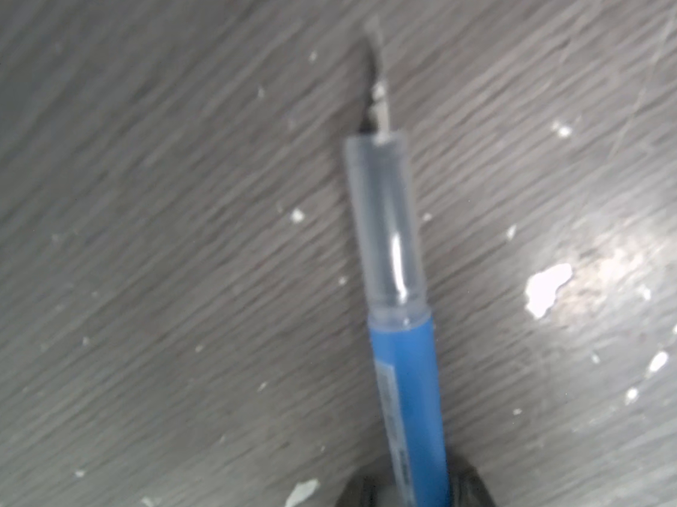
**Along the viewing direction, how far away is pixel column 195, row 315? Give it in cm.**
9.1

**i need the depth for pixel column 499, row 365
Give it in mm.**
79

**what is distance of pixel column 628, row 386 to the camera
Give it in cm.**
7.4

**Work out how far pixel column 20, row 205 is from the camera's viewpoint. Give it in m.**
0.092

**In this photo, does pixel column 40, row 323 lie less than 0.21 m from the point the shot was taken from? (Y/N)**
Y

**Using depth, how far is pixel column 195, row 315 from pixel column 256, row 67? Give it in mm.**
48

